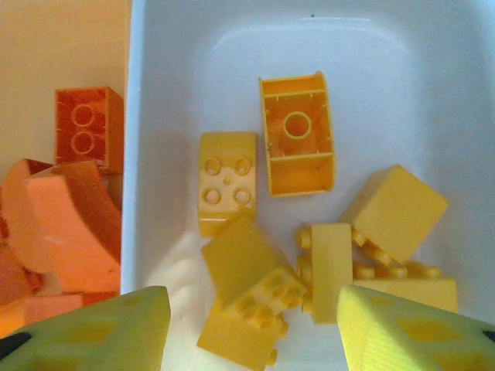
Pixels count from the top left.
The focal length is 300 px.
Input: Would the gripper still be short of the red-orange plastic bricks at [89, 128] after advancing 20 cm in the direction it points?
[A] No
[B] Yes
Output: [A]
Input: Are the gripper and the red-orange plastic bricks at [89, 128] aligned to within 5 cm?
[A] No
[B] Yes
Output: [A]
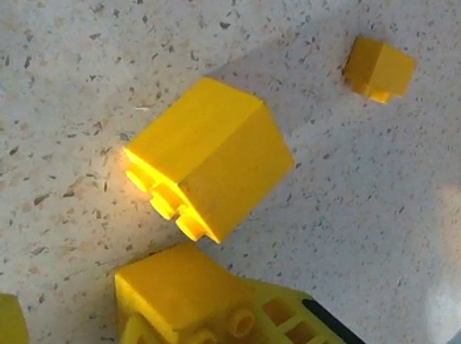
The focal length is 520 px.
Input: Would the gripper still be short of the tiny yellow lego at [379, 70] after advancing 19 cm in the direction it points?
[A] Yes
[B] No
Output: [B]
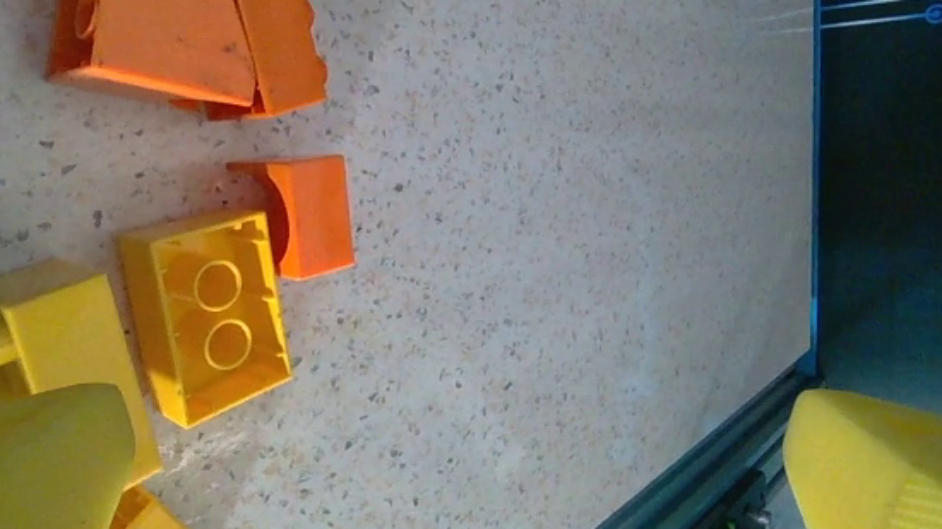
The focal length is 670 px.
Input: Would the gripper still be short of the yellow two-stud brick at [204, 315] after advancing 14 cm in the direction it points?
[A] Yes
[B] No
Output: [B]
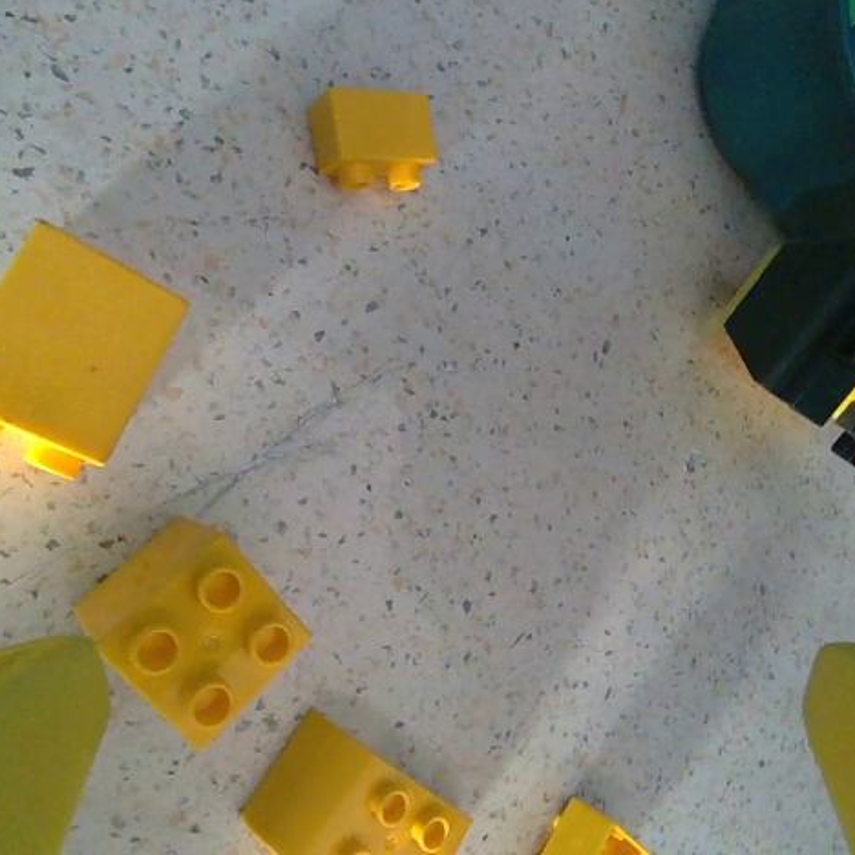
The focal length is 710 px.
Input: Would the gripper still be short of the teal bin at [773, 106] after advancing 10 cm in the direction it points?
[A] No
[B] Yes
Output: [B]
